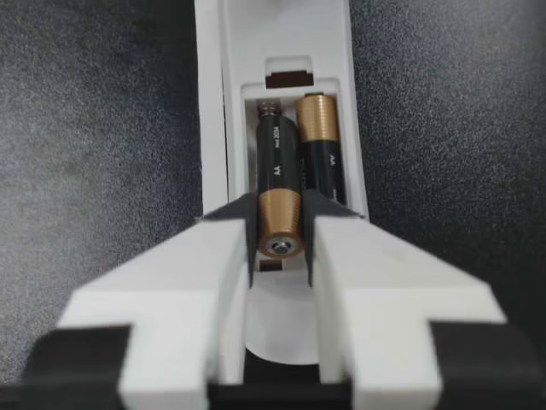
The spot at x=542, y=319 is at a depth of 18.6 centimetres.
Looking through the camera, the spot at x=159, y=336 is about 6.1 centimetres away.
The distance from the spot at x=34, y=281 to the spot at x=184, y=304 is 14.5 centimetres.
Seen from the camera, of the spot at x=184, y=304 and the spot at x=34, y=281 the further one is the spot at x=34, y=281.
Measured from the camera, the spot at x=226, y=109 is 18.3 centimetres away.
